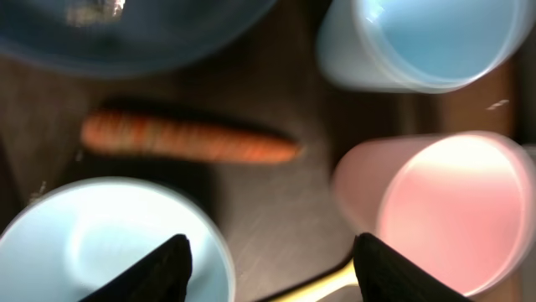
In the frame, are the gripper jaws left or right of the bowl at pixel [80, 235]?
right
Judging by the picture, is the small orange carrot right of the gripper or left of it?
left
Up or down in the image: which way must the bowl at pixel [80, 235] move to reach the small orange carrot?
up
